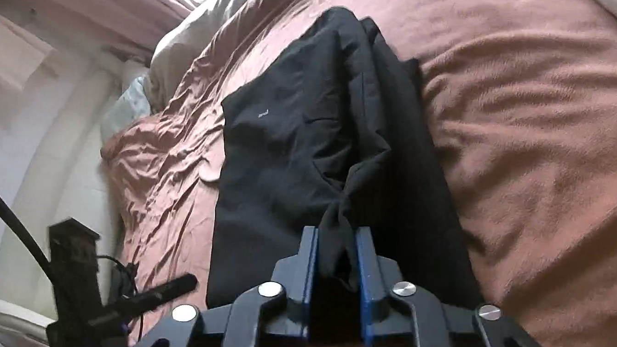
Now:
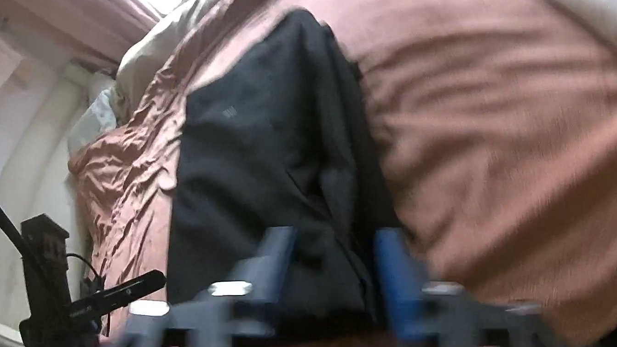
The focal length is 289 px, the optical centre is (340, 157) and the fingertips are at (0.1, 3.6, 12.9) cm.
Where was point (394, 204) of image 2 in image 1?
[460, 213]
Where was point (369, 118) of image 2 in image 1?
[432, 123]
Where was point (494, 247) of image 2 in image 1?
[558, 261]
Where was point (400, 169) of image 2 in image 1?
[469, 178]
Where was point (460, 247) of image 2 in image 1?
[526, 259]
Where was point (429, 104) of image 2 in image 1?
[496, 112]
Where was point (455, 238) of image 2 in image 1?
[521, 251]
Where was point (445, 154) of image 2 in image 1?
[513, 165]
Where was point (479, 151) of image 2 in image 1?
[546, 164]
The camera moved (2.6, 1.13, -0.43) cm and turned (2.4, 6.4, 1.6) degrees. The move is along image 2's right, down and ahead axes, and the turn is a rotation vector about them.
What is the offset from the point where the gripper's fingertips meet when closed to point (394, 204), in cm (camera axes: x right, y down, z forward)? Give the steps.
Same point in image 1: (460, 213)
Lens distortion: too large to triangulate
Depth by eye: about 18.5 cm
Right of the camera = (x - centre x) * depth / focal length = (394 - 340) * 18.5 / 289 = 3.5 cm
Down from the camera = (y - centre y) * depth / focal length = (204 - 157) * 18.5 / 289 = 3.0 cm
Offset = (right, down, depth) - fingertips = (3.5, 3.0, 18.5) - (0.1, 3.6, 12.9) = (3.4, -0.6, 5.6) cm
If I closed now, would that point be between the fingertips? no
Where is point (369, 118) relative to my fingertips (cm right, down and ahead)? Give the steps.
Same point in image 1: (432, 123)
Lens distortion: too large to triangulate
Depth by eye: about 23.7 cm
Right of the camera = (x - centre x) * depth / focal length = (369 - 340) * 23.7 / 289 = 2.4 cm
Down from the camera = (y - centre y) * depth / focal length = (118 - 157) * 23.7 / 289 = -3.2 cm
Offset = (right, down, depth) - fingertips = (2.4, -3.2, 23.7) - (0.1, 3.6, 12.9) = (2.3, -6.8, 10.8) cm
If I closed now, would that point be between the fingertips? no
